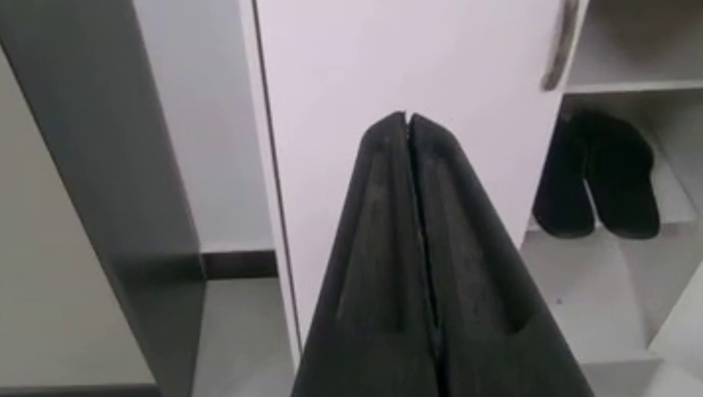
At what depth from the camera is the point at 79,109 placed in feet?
1.938

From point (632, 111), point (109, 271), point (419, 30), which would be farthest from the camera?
point (632, 111)

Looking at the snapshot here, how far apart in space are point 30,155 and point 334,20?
0.916 feet

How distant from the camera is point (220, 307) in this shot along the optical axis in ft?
3.637

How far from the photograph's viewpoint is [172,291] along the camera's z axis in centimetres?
90.9

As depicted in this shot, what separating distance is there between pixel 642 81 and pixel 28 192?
0.561 m

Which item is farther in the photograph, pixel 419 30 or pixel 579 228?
pixel 579 228

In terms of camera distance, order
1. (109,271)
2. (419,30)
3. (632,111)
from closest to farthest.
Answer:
(419,30)
(109,271)
(632,111)

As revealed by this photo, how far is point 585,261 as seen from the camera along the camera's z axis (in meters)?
0.990

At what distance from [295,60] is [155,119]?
423mm

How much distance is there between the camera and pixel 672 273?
32.61 inches

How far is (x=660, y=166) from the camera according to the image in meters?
0.835

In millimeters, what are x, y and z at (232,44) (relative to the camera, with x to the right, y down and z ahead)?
(-149, -190, 796)

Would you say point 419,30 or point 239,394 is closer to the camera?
point 419,30

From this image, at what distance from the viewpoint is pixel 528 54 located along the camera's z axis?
1.612ft

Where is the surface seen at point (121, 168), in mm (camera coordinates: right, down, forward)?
(-249, -32, 704)

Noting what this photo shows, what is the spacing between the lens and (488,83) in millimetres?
510

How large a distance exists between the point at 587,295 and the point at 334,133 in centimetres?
58.8

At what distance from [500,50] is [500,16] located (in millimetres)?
31

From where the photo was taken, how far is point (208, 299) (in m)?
1.114

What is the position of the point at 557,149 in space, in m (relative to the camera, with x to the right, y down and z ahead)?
(0.257, -0.062, 0.818)

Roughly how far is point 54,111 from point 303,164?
8.27 inches

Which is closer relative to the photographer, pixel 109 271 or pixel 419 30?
pixel 419 30
